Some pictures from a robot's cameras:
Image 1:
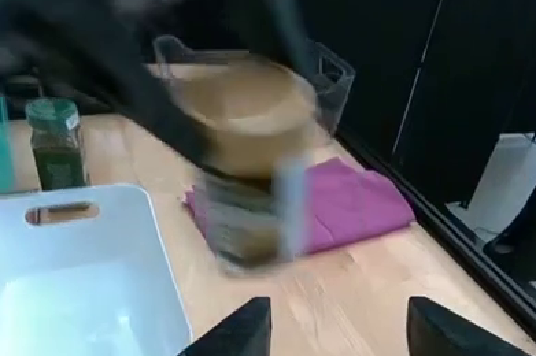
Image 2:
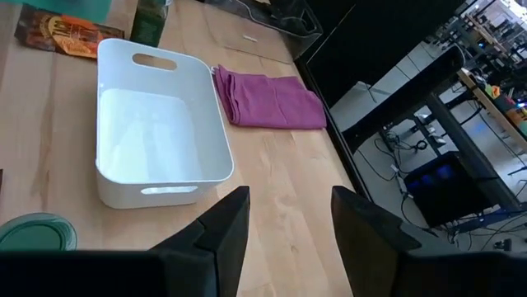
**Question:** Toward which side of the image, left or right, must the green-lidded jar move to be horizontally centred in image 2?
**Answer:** right

